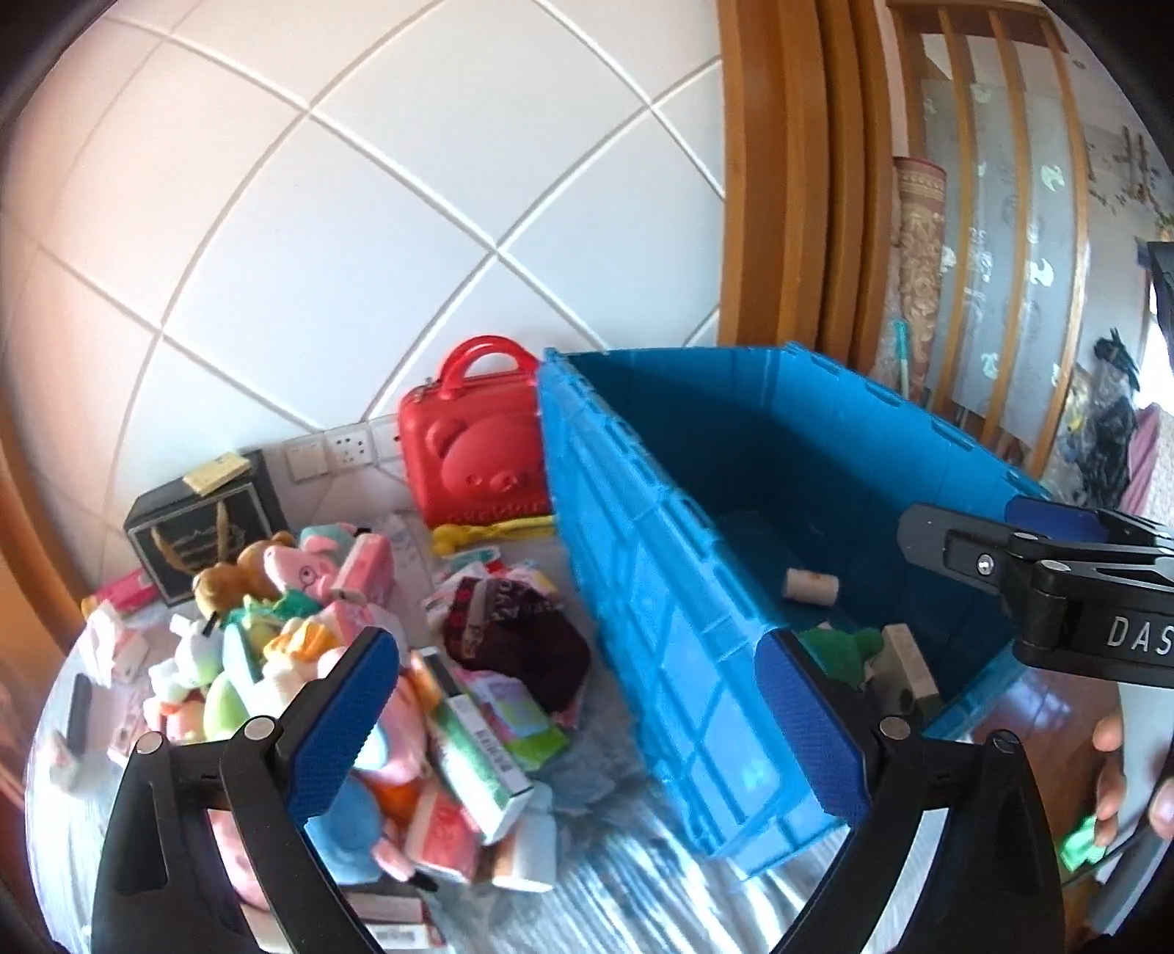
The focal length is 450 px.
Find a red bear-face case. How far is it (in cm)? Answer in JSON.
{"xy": [476, 449], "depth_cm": 63.4}
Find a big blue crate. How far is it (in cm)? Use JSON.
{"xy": [659, 625], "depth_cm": 25.4}
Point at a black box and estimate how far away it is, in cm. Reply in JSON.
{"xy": [205, 528], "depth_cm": 53.2}
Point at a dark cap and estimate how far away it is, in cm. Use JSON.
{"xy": [514, 631], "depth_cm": 48.3}
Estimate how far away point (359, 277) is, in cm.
58.8
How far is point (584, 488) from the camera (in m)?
0.400
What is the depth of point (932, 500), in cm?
40.3
